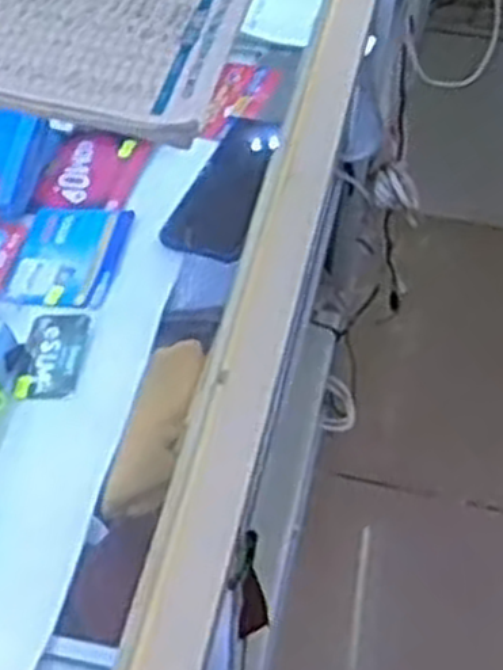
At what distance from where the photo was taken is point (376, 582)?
1700 mm

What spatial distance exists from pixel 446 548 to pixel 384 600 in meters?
0.123

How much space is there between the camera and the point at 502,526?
1722mm

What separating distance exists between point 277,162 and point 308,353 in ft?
2.491

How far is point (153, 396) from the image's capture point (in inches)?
42.19

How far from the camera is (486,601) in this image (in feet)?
5.645

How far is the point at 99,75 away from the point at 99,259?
0.845 feet

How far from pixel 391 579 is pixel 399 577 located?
0.013 m

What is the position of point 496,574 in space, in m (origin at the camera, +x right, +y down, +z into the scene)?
(0.366, 0.355, 1.721)

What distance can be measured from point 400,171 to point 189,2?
24.38 inches

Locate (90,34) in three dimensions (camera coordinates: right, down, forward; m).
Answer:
(-0.112, -0.209, 0.730)

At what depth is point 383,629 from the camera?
170.0cm

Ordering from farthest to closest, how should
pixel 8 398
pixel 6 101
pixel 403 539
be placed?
1. pixel 403 539
2. pixel 8 398
3. pixel 6 101

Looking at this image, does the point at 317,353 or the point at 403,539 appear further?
the point at 403,539

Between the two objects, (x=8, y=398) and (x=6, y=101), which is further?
(x=8, y=398)

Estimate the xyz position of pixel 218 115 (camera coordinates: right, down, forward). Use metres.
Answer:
(-0.031, -0.214, 1.040)

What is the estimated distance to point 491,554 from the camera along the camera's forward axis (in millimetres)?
1720

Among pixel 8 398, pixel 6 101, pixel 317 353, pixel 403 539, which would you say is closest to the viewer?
pixel 6 101

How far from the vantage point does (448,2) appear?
243.7cm

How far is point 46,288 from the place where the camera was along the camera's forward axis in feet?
3.058

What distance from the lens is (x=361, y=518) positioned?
1697mm

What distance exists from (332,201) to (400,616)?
2.251 feet

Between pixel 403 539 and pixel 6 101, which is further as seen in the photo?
pixel 403 539
